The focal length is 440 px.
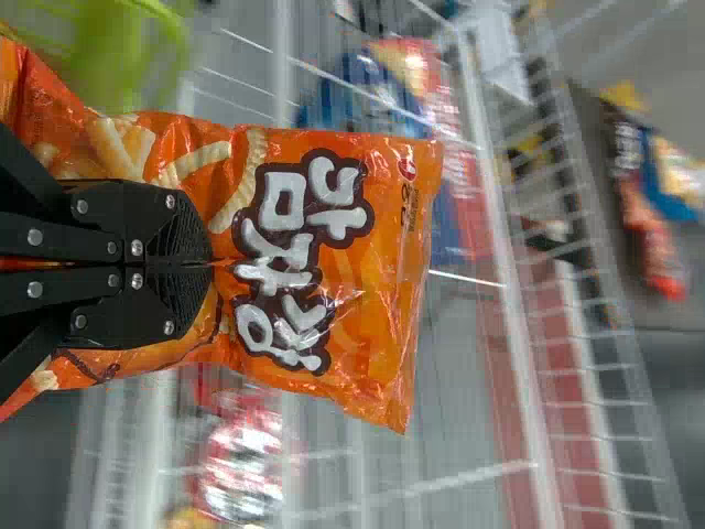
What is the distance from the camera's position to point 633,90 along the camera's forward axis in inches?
59.86

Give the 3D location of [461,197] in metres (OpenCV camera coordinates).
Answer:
(0.111, -0.069, 0.466)

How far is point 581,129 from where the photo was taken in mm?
1283

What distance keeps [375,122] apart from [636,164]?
118.7 cm

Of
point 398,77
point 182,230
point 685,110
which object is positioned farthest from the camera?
point 685,110

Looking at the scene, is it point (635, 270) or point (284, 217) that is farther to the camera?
point (635, 270)

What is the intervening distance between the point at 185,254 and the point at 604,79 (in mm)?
1861

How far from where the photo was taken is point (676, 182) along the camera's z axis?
131.0cm

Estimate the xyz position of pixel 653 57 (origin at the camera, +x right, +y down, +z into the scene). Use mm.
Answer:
(1009, -697, 1465)

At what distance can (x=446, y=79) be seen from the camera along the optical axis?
51.3 cm

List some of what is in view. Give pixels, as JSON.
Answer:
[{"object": "orange bag", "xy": [375, 231]}]

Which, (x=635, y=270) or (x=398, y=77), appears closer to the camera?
(x=398, y=77)

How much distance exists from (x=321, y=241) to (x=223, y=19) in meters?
0.47

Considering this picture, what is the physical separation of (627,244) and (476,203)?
95.2 centimetres

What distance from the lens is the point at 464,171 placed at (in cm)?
47.7

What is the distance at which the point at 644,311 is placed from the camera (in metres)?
1.12

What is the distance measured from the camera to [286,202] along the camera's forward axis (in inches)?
7.41

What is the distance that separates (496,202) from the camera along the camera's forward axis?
46.9cm
